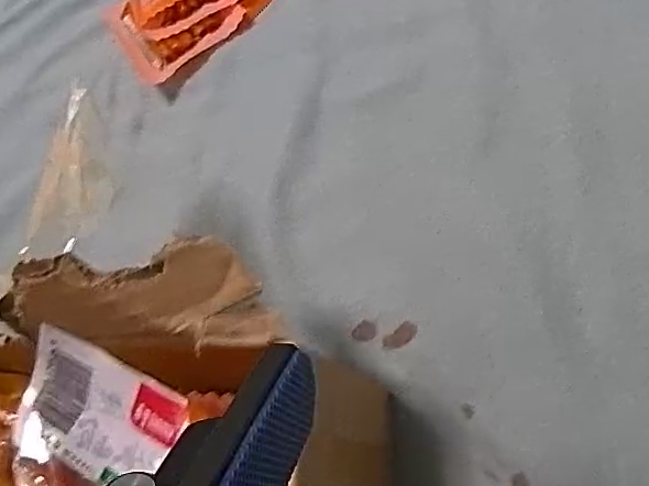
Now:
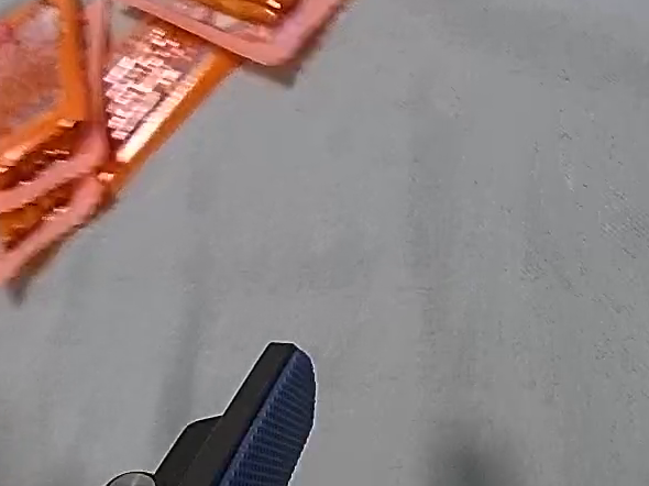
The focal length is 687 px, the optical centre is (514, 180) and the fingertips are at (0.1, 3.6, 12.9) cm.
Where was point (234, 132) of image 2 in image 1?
out of view
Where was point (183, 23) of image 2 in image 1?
out of view
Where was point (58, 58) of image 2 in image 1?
out of view
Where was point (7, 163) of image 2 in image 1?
[167, 5]
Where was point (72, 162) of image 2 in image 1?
[218, 1]
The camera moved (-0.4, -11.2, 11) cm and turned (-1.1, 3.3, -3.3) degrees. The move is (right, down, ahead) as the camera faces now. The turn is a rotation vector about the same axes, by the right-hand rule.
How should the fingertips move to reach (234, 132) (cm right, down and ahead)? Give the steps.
In image 1: out of view, so can't triangulate
Estimated depth ≈ 24.1 cm
Right of the camera ≈ -10.4 cm
Down from the camera ≈ -1.8 cm
Offset = (right, down, depth) - fingertips = (-10.4, -1.8, 24.1) - (0.1, 3.6, 12.9) = (-10.5, -5.4, 11.2) cm
Is that point where the fingertips would close? no
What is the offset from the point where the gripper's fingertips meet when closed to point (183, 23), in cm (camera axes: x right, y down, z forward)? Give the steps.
In image 1: out of view, so can't triangulate
Estimated depth ≈ 25.7 cm
Right of the camera ≈ -13.8 cm
Down from the camera ≈ -6.5 cm
Offset = (right, down, depth) - fingertips = (-13.8, -6.5, 25.7) - (0.1, 3.6, 12.9) = (-13.9, -10.1, 12.8) cm
Is that point where the fingertips would close? no
